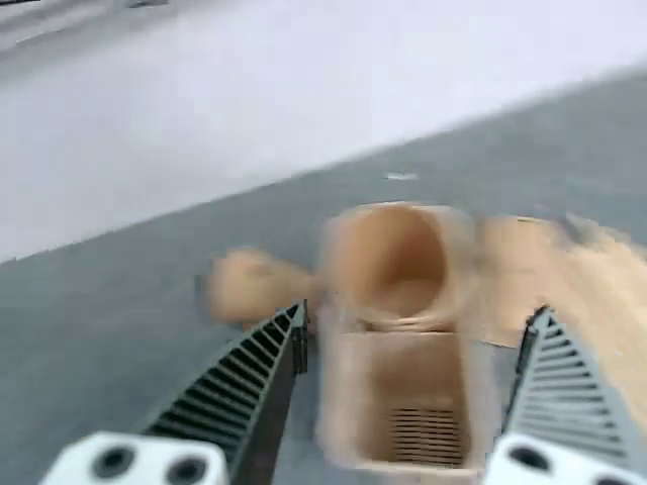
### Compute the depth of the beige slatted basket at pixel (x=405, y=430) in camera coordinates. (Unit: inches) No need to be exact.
14in

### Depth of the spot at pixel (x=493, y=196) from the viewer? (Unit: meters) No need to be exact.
0.47m

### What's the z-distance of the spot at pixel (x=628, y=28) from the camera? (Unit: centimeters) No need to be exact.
53cm

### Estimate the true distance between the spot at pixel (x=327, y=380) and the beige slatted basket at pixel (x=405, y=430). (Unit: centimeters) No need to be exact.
8cm

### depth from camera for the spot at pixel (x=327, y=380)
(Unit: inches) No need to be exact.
15in

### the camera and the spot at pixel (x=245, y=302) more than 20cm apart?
yes

